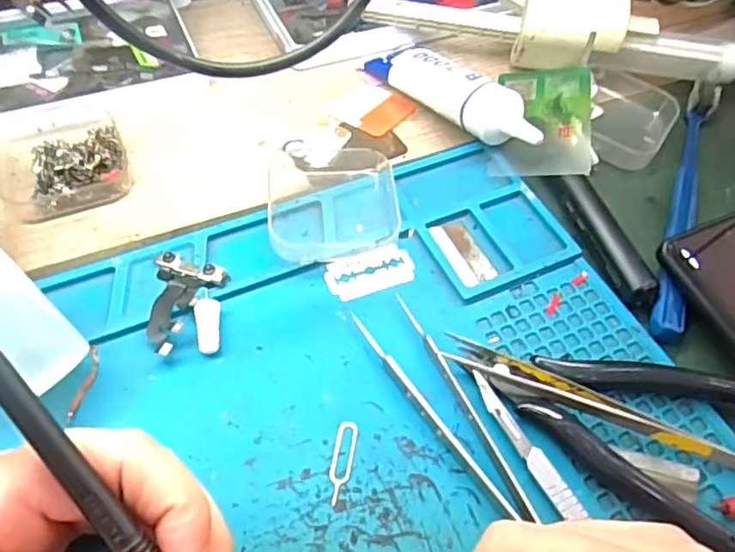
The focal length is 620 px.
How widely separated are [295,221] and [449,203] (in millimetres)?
81

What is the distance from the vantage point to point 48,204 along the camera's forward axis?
12.12 inches

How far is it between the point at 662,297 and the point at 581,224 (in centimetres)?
5.2

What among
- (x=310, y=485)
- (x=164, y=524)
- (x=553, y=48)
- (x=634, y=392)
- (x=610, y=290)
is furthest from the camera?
(x=553, y=48)

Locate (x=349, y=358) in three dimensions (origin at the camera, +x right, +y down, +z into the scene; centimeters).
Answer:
(-0.8, 3.6, 27.1)

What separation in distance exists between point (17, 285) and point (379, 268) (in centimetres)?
15.3

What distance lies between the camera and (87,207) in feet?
1.04

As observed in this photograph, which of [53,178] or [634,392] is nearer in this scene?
[634,392]

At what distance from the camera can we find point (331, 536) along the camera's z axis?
22.8 cm

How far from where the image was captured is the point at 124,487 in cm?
16.6

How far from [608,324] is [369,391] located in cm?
11.7

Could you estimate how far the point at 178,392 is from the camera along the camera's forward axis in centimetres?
25.7

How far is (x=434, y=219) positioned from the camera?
31.7cm

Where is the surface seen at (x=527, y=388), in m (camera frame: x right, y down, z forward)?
(0.067, 0.047, 0.259)

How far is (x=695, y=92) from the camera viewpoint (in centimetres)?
37.6

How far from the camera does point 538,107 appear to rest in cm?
35.6

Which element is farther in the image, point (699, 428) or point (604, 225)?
point (604, 225)

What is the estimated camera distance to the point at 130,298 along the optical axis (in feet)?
0.92

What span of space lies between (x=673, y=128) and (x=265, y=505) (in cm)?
31.4

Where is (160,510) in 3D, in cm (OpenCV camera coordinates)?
(-5.6, 6.3, 16.8)

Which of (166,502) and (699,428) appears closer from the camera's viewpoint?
(166,502)

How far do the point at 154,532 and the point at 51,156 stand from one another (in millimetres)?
213

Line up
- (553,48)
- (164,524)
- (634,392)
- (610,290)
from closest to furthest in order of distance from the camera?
1. (164,524)
2. (634,392)
3. (610,290)
4. (553,48)
